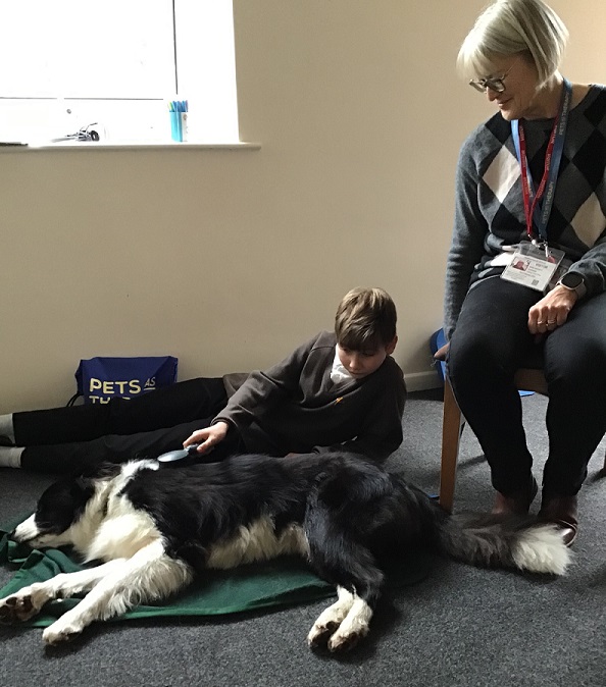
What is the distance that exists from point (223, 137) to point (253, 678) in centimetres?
188

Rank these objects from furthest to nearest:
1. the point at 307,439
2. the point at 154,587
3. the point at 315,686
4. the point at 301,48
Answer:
the point at 301,48 → the point at 307,439 → the point at 154,587 → the point at 315,686

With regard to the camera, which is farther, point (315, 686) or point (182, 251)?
point (182, 251)

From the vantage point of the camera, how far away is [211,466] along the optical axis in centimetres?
171

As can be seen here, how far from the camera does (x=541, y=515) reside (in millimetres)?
1675

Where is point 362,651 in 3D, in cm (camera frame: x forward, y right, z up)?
(132, 12, -62)

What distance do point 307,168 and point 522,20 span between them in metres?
1.07

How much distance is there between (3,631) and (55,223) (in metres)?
1.40

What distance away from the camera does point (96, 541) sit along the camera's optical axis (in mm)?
1581

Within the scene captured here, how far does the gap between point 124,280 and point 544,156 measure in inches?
58.4

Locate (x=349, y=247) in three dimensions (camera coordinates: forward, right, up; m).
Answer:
(2.63, 0.18, 0.38)

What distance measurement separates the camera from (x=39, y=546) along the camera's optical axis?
1.61 meters

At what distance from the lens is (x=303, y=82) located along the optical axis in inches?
94.8

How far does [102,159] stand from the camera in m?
2.29

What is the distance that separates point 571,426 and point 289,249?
1345mm

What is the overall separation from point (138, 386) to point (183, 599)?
1062mm

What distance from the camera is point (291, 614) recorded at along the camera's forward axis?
1.44m

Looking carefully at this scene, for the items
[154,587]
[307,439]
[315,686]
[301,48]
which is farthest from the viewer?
[301,48]

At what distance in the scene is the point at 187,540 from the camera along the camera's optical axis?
1.54 metres

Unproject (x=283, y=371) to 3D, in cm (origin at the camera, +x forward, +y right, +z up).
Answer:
(198, -6, -8)

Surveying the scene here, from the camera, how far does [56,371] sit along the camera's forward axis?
2.43 meters

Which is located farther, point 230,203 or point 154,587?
point 230,203
